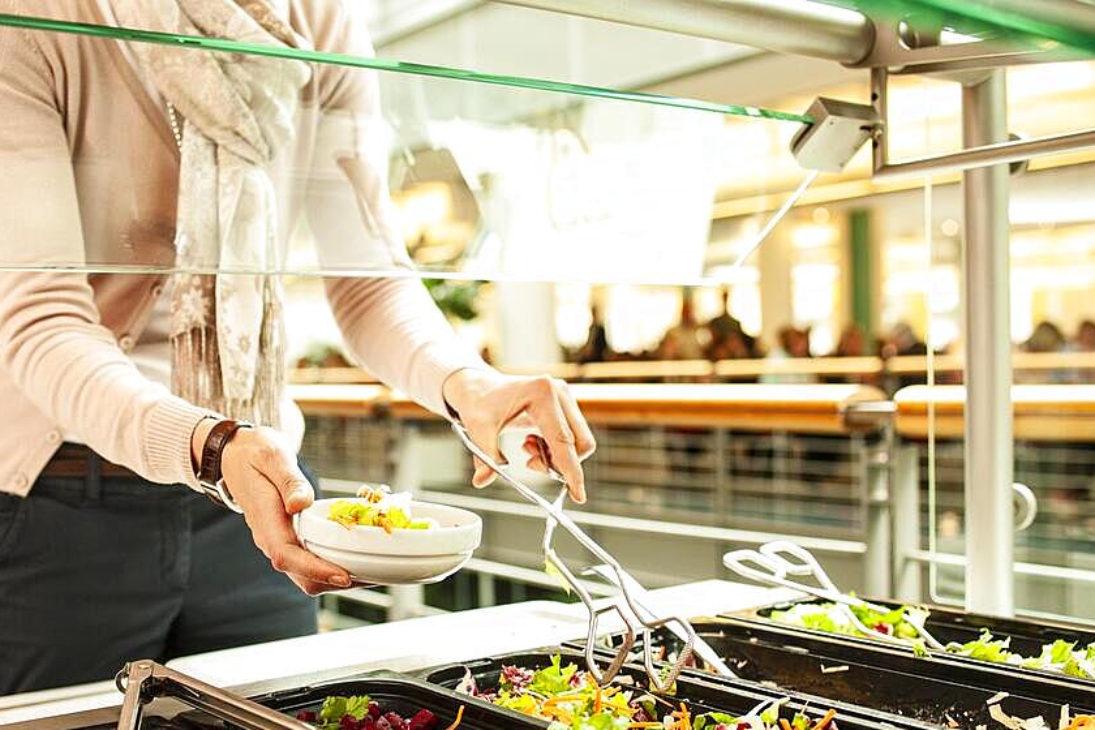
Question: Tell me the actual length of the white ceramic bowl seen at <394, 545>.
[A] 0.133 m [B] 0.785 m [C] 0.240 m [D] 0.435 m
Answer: A

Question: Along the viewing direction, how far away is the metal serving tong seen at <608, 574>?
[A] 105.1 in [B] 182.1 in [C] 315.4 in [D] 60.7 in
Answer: D

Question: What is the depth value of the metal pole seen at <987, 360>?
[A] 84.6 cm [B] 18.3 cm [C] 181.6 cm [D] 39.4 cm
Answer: C

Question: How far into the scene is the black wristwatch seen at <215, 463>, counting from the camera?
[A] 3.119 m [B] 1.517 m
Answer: B

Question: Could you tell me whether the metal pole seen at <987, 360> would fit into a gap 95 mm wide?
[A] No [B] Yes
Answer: B

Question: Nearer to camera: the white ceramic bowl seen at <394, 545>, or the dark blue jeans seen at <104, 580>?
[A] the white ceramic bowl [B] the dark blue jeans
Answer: A

